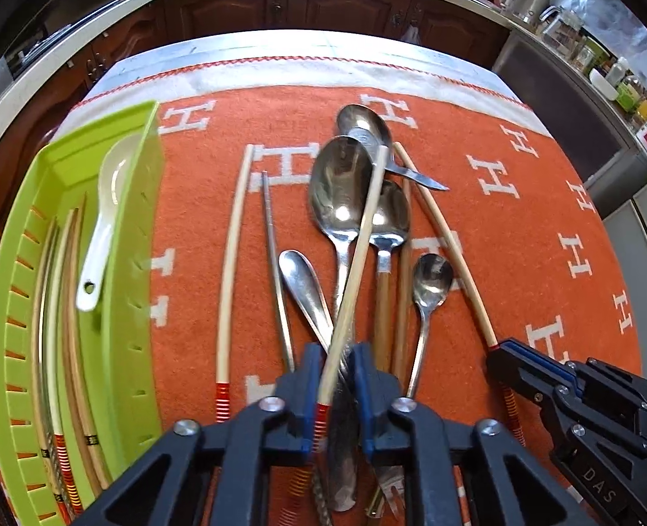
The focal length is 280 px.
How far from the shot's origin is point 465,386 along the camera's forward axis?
0.127m

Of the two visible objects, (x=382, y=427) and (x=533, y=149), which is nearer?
(x=382, y=427)

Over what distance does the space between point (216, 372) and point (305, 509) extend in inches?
3.19

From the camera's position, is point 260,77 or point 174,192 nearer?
point 174,192

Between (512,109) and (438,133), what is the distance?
0.205 metres

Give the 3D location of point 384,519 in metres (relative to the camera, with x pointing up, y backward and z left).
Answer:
(-0.126, -0.092, -0.029)

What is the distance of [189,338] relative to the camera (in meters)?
0.123

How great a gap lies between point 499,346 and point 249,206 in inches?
6.39

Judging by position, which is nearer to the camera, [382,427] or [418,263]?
[382,427]

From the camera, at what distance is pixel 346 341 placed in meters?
0.122

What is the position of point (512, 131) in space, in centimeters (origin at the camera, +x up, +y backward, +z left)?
(16.3, -25.0, -22.3)

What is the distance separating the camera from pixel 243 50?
0.855 feet

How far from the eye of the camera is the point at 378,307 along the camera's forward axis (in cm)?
13.2

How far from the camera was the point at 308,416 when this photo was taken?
7.3 centimetres

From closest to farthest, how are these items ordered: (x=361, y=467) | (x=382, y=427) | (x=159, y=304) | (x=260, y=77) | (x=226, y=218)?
(x=382, y=427), (x=361, y=467), (x=159, y=304), (x=226, y=218), (x=260, y=77)

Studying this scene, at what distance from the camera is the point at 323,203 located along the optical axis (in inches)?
5.91

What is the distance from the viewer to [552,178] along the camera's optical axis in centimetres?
22.6

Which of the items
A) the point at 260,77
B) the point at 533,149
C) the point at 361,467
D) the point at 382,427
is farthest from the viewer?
the point at 533,149

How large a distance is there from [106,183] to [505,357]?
0.256 metres

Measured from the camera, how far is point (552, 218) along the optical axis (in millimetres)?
196

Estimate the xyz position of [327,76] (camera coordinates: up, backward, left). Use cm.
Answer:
(18.6, -23.3, -0.2)

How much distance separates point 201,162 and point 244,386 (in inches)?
5.69

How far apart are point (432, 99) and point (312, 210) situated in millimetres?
206
